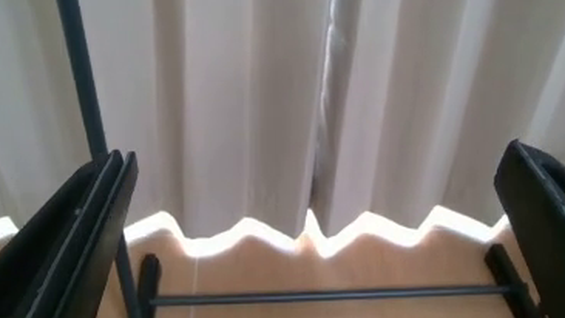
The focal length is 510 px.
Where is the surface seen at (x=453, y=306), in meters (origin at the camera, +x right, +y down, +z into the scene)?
(0.347, 0.300, 1.012)

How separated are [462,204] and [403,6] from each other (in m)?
0.512

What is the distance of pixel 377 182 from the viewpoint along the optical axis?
3.665 feet

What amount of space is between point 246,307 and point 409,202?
42.0 centimetres

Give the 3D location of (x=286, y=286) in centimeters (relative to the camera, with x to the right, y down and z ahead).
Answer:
(0.8, 26.6, 104.4)

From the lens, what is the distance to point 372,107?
3.195 ft

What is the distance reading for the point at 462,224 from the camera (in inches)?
46.99

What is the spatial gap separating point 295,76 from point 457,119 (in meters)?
0.359

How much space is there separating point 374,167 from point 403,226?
168mm

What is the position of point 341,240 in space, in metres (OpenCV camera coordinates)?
(0.136, 0.186, 1.152)

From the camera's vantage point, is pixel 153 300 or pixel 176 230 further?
pixel 176 230

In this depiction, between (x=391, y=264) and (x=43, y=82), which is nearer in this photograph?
(x=43, y=82)

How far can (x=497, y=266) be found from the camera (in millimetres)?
1080

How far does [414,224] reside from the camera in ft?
3.748

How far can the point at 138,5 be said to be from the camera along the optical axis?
2.741ft

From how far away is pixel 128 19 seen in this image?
2.785 ft

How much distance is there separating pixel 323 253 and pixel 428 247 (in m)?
0.245

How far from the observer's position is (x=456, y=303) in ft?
3.332

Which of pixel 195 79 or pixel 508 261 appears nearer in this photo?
pixel 195 79

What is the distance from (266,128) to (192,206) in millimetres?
227

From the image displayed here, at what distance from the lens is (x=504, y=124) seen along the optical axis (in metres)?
1.022
